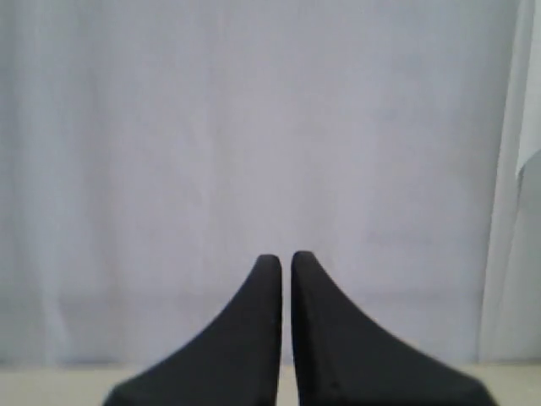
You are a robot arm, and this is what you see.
- What is the depth value of the spot at pixel column 66, row 249 in meters?
= 0.700
- What is the depth value of the spot at pixel column 420, row 220 in meters?
= 0.687
- What is the depth value of the spot at pixel column 333, row 14 in meters?
= 0.651
- What is the depth value of the spot at pixel column 357, row 350 in meters?
= 0.067
- What is the depth value of the spot at pixel column 369, row 278 in meters?
= 0.699
